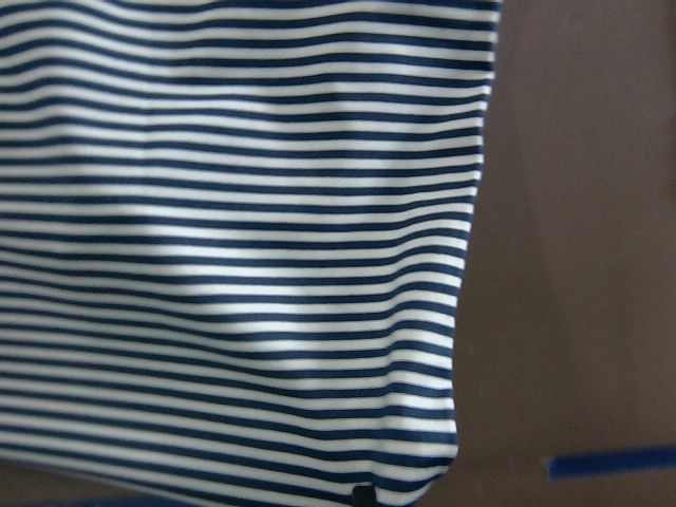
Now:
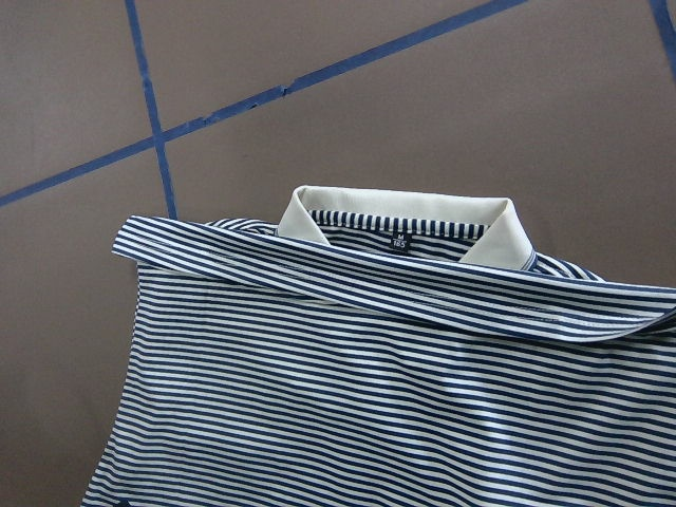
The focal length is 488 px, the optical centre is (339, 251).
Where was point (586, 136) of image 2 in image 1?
out of view
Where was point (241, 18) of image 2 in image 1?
out of view
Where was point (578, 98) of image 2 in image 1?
out of view
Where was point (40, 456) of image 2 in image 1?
out of view
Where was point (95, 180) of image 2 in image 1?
out of view
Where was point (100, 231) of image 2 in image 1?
out of view
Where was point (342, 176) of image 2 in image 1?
out of view
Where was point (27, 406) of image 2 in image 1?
out of view
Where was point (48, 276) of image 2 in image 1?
out of view
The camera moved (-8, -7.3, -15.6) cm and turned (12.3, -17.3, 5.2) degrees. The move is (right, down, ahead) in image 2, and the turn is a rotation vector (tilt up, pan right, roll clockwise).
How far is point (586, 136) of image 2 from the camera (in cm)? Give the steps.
Match in image 1: out of view, so can't triangulate
Estimated depth ≈ 32.9 cm
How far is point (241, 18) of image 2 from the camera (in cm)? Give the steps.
Match in image 1: out of view, so can't triangulate
Estimated depth ≈ 41.4 cm
